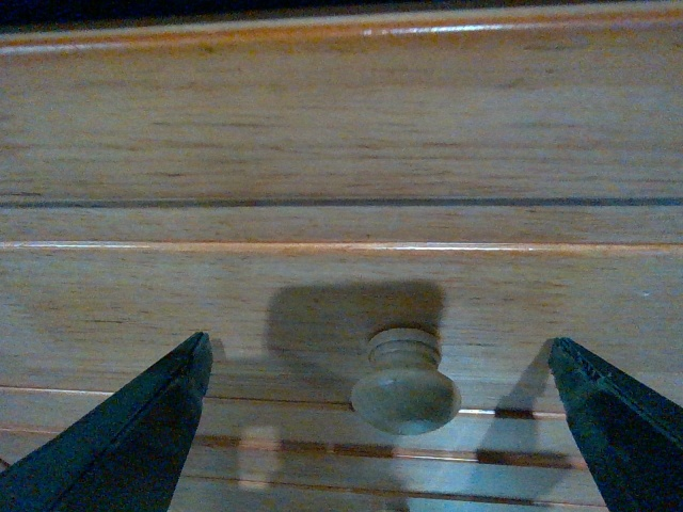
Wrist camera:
The depth at the spot at pixel x=334, y=355 is 11.1 cm.
The spot at pixel x=646, y=132 lies at roughly 6.5 cm from the camera.
The spot at pixel x=240, y=397 is at a depth of 13.4 cm.
In this image, the spot at pixel x=559, y=334 is behind the spot at pixel x=177, y=138 by roughly 2.7 cm.
The spot at pixel x=559, y=334 and the spot at pixel x=177, y=138 sit about 9.1 cm from each other.
Looking through the camera, the spot at pixel x=252, y=73 is about 6.3 cm away.
